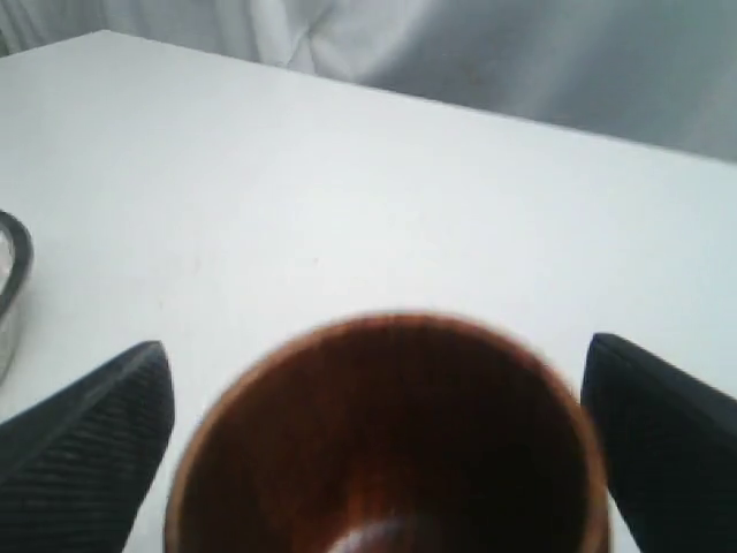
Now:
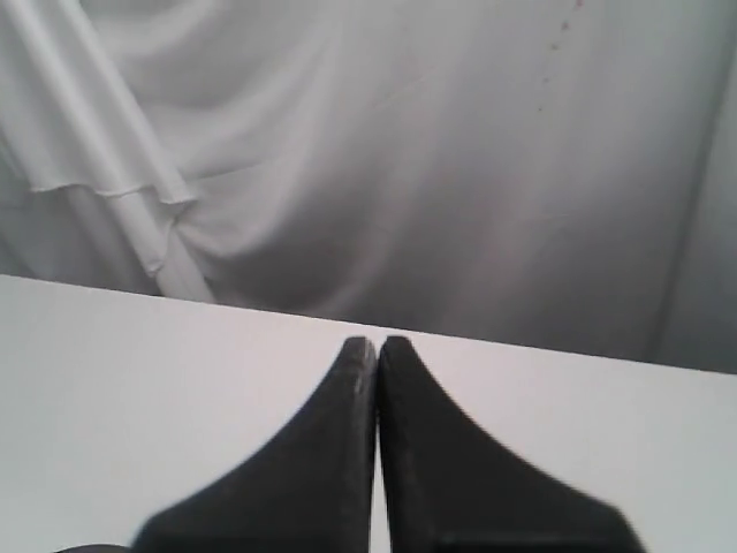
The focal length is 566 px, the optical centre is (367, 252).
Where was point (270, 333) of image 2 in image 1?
[352, 96]
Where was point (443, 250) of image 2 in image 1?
[635, 95]
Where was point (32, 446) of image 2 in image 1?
[32, 132]
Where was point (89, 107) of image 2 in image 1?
out of view
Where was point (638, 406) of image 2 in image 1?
out of view
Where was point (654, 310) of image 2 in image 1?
out of view
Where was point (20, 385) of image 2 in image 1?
[63, 91]
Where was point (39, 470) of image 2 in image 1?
[20, 150]
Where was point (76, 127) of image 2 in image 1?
out of view
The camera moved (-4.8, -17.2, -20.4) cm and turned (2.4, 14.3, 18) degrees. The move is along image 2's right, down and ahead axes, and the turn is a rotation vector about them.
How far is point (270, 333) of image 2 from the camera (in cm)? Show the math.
In image 1: (352, 96)
Lens distortion: small
With the camera's turn undone = (352, 96) rotated by (-2.4, -14.3, -18) degrees = (163, 149)
Shift in y = 149 - 333 = -184 px
Pixels from centre = 149 - 252 = -103 px
Depth = (focal length * move down - pixels from centre * move ahead) / shift = (566 * (-17.2) - (-103) * (-20.4)) / (-184) = (-9735.2 - 2101.2) / (-184) = -11836.4 / (-184) = 64.3 cm
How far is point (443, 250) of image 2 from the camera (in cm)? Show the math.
In image 1: (635, 95)
Lens distortion: small
With the camera's turn undone = (635, 95) rotated by (-2.4, -14.3, -18) degrees = (426, 82)
Shift in y = 82 - 250 = -168 px
Pixels from centre = 82 - 252 = -170 px
Depth = (focal length * move down - pixels from centre * move ahead) / shift = (566 * (-17.2) - (-170) * (-20.4)) / (-168) = (-9735.2 - 3468) / (-168) = -13203.2 / (-168) = 78.6 cm
